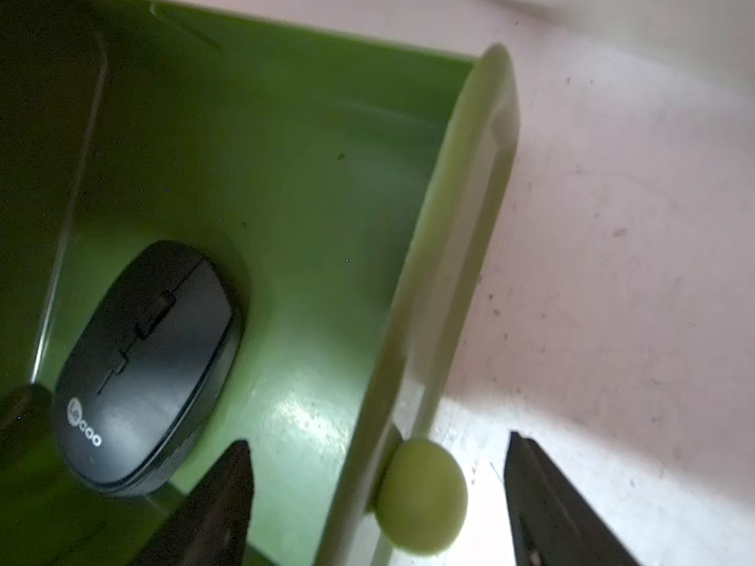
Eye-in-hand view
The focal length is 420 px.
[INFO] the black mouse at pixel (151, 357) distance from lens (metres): 0.169
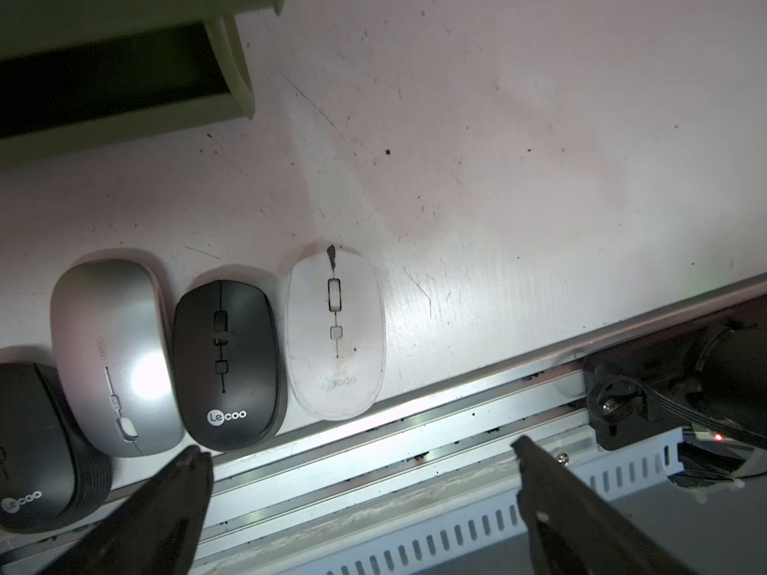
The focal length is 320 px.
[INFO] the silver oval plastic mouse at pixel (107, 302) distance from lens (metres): 0.171
